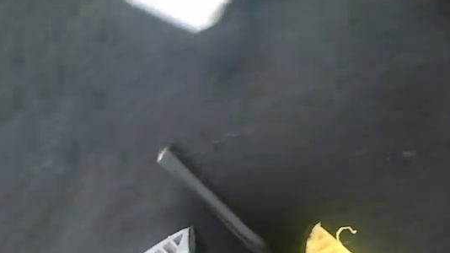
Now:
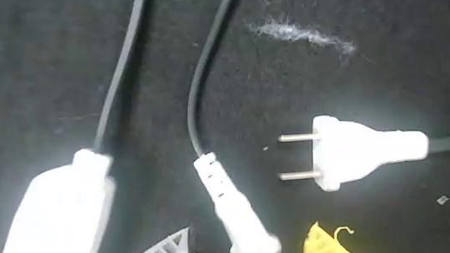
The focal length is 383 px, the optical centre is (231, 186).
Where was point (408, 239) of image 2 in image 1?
out of view
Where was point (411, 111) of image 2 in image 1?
out of view
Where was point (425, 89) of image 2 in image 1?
out of view
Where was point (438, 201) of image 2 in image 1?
out of view
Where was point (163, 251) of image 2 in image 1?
on the gripper
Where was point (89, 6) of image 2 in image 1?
out of view
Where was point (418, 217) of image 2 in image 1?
out of view
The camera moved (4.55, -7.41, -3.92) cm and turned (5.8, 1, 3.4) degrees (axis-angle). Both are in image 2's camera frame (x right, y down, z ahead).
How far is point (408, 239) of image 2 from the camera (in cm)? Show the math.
In image 1: out of view, so can't triangulate
Depth by eye ≈ 13.9 cm
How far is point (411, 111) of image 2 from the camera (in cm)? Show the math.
In image 1: out of view, so can't triangulate
Depth by eye ≈ 12.7 cm
